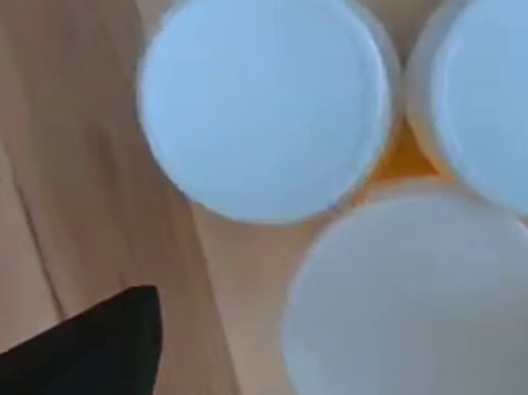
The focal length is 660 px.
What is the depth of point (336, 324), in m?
0.10
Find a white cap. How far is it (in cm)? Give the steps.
Pixel: (269, 70)
Edges: (140, 97), (393, 97)
Apparent span = 393 - 140 = 253 px
Physical span ≈ 3.6 cm
Depth = focal length * physical span / apparent span = 660 * 3.6 / 253 = 9.4 cm
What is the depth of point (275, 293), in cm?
17.1
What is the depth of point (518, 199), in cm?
9.3
